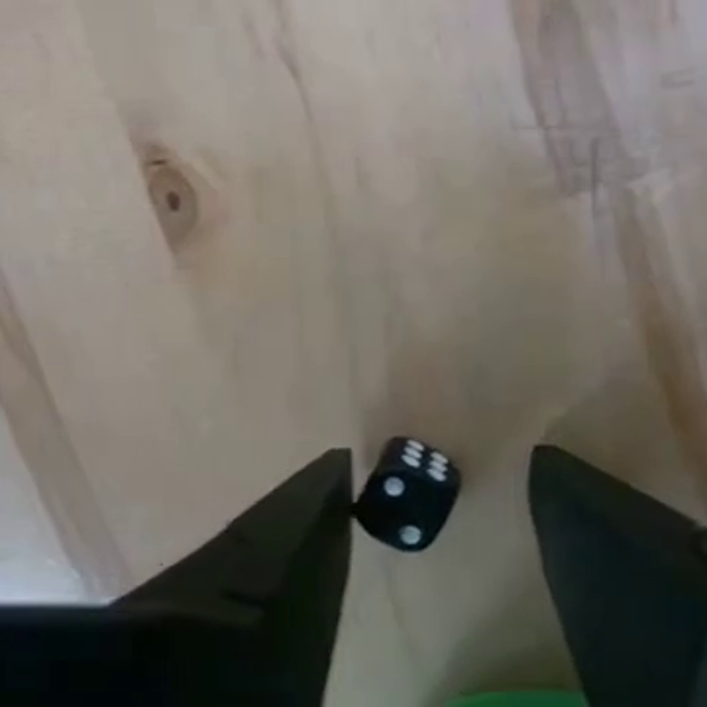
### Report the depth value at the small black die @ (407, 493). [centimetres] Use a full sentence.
The z-distance from the camera to the small black die @ (407, 493) is 9.5 centimetres.

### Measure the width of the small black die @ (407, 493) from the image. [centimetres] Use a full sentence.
Edge to edge, the small black die @ (407, 493) spans 1.3 centimetres.

